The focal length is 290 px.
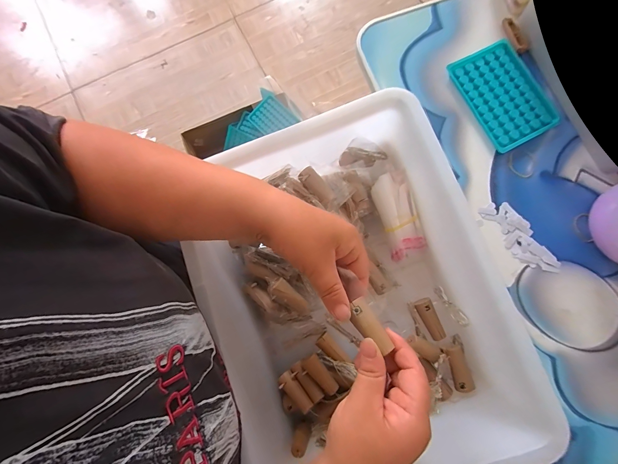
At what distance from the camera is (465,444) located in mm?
272

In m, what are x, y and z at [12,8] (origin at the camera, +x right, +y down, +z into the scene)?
(-1.050, -0.792, 1.014)

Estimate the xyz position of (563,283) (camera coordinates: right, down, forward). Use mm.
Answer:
(294, 59, 331)

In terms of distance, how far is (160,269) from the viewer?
0.226 meters

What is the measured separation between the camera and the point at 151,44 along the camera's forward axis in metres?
0.968

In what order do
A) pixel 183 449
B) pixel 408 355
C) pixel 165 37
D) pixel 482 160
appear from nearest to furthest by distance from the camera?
pixel 183 449 < pixel 408 355 < pixel 482 160 < pixel 165 37

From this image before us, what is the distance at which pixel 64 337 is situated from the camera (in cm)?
15.5

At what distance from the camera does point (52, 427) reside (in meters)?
0.149

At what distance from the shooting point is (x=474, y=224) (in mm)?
343

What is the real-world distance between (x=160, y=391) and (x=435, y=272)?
1.037ft

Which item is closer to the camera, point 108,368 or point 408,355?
point 108,368

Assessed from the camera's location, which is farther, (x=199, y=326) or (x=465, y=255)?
(x=465, y=255)

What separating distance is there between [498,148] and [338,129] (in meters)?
0.206

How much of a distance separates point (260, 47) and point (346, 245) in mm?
981

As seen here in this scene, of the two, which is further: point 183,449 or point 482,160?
point 482,160

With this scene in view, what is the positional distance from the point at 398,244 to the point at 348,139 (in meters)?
0.141

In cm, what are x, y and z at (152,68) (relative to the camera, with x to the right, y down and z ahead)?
(-52.7, -55.2, 96.5)

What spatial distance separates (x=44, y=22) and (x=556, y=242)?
1.596 metres

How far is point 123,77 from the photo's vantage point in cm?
96.9

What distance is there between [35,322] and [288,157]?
0.842 ft

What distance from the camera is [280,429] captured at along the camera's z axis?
35.0cm

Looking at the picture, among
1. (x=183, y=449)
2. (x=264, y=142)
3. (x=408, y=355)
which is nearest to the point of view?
(x=183, y=449)

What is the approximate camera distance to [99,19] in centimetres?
100.4
